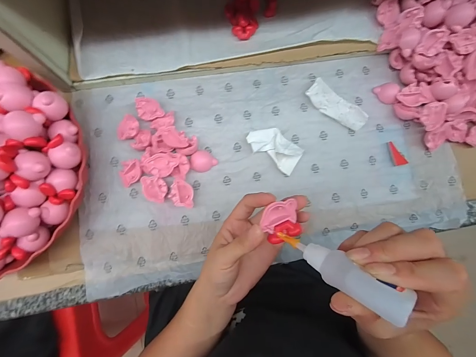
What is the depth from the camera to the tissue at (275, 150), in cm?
31.0
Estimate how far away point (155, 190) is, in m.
0.29
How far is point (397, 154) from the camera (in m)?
0.32
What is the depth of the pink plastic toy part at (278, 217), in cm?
21.3
